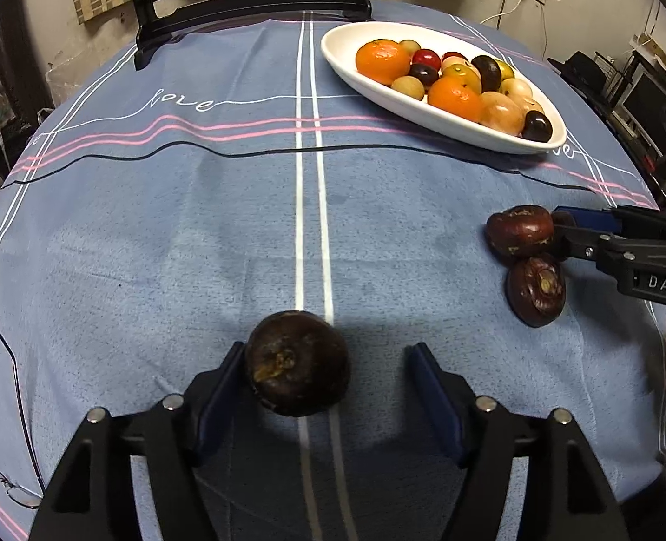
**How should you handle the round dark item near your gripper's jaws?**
Close your jaws gently and evenly around its sides so it doesn't roll away or get squashed.

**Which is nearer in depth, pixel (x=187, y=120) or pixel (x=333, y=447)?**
pixel (x=333, y=447)

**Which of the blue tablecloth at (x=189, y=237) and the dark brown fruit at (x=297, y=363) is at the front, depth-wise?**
dark brown fruit

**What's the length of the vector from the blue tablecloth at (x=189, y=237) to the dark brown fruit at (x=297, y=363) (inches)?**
3.6

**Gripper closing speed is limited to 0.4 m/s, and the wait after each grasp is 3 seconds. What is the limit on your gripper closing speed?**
0.4 m/s

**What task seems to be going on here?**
Robot grippers seem to be picking up or sorting fruit-like items on a table.

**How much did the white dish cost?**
Can't tell from the photo.

